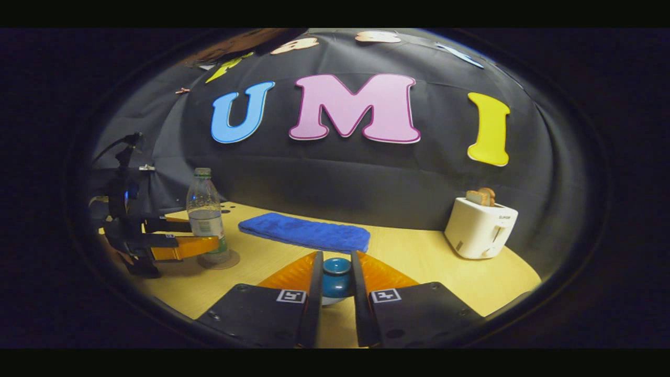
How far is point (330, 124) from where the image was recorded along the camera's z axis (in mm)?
410

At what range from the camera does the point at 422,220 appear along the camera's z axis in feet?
1.499

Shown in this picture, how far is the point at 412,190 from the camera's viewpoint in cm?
42.9

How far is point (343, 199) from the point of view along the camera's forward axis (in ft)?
1.618

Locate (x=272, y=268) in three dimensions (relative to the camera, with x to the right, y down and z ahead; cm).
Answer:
(-11.9, 14.4, 25.5)

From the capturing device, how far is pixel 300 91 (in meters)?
0.376

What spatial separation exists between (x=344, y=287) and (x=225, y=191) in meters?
0.745

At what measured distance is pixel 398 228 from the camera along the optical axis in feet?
1.602

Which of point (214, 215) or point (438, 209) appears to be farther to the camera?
point (438, 209)

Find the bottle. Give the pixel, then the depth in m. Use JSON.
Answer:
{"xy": [205, 214], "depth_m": 0.181}

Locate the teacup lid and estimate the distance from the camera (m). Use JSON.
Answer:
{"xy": [336, 277], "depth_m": 0.115}

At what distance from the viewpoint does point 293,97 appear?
0.389m

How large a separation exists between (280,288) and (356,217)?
17.44 inches

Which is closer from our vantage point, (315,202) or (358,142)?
(358,142)

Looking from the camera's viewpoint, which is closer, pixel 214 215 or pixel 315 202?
pixel 214 215

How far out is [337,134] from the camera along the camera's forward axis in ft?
1.365

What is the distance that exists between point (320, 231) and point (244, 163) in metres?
0.429

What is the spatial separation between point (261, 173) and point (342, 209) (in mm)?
327

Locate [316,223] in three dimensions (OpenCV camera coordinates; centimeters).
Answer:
(-5.5, 7.7, 47.2)
